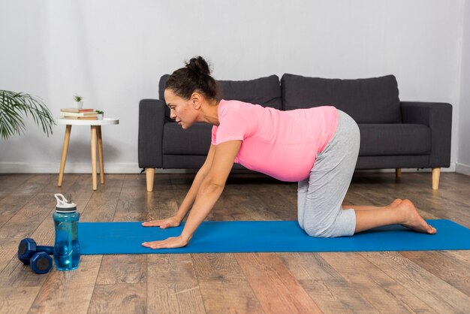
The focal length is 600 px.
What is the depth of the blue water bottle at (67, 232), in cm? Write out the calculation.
Edge pixels: (62, 194), (62, 270)
True size ≈ 25.5 cm
Size in the image = 270 − 194 = 76 px
Depth = focal length × true size ÷ size in the image = 600 × 25.5 ÷ 76 = 201.3 cm
